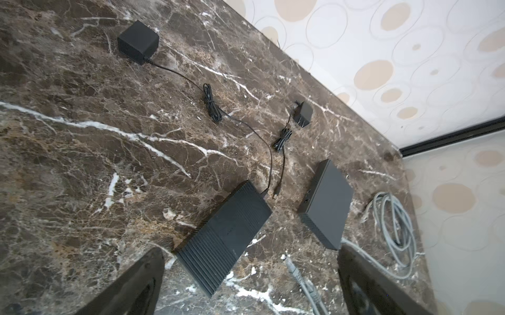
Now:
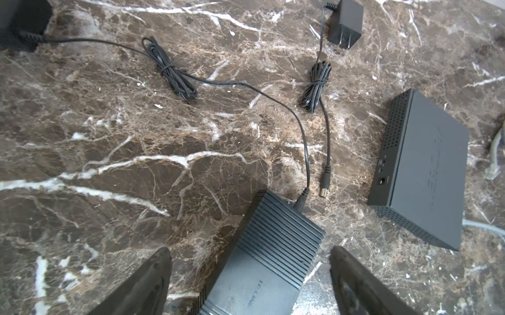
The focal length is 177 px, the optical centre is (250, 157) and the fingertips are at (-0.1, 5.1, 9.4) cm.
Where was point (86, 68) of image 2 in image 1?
[166, 84]
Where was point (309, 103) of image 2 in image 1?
[277, 147]
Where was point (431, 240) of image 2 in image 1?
[327, 243]
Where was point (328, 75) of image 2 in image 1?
[289, 136]
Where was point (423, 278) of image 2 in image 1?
[319, 265]
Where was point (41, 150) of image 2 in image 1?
[131, 116]
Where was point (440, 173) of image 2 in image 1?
[334, 208]
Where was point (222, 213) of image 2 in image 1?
[219, 187]
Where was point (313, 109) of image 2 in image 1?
[278, 150]
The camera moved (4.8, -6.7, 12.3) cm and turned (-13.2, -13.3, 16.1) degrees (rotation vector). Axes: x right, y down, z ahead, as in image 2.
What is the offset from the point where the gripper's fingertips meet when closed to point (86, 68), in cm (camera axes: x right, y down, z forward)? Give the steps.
Match in image 1: (166, 84)
Lens distortion: small
Without the rotation = (166, 84) rotated by (13.2, 13.3, -16.1) degrees = (183, 63)
Shift in x = 183 − 86 = 97 px
Pixels from centre = 183 − 250 = -67 px
Depth = (focal length × move right − pixels from centre × move ahead) ÷ shift = (177 × 4.8 − (-67) × 12.3) ÷ 97 = (849.6 − (-824.1)) ÷ 97 = 1673.7 ÷ 97 = 17.3 cm
Right of the camera ≈ -16.1 cm
Down from the camera ≈ -8.1 cm
From the fingertips = (right, down, depth) − fingertips = (-16.1, -8.1, 17.3) − (-0.1, 5.1, 9.4) = (-16.0, -13.2, 7.9) cm
Between the fingers? no
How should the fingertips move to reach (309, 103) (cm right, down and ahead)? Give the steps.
Match in image 1: (277, 147)
Lens distortion: small, but non-square pixels can throw off triangulation
Depth by eye ≈ 20.6 cm
Right of the camera ≈ 6.9 cm
Down from the camera ≈ -5.8 cm
From the fingertips = (right, down, depth) − fingertips = (6.9, -5.8, 20.6) − (-0.1, 5.1, 9.4) = (7.0, -10.9, 11.2) cm
Between the fingers? no
